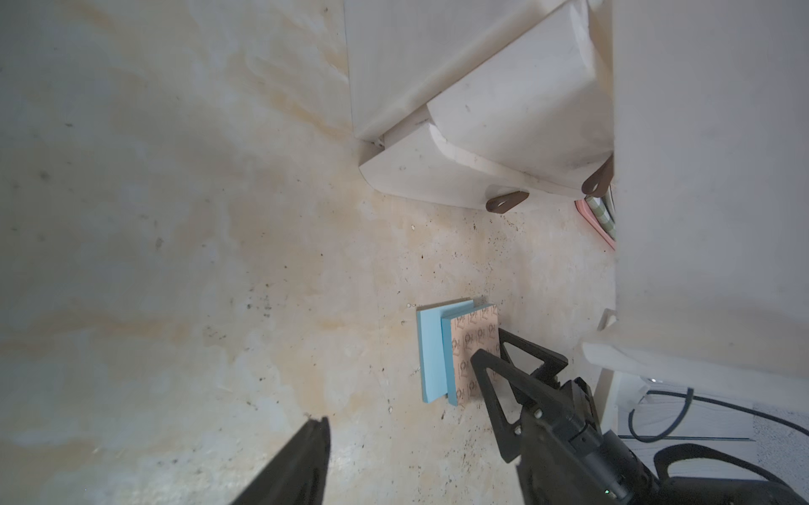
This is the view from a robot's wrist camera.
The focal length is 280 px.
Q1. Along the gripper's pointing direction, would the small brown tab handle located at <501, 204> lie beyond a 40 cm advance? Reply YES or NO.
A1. NO.

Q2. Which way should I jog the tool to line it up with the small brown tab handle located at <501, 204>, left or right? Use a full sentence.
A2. The lateral correction needed for the small brown tab handle located at <501, 204> is to the right.

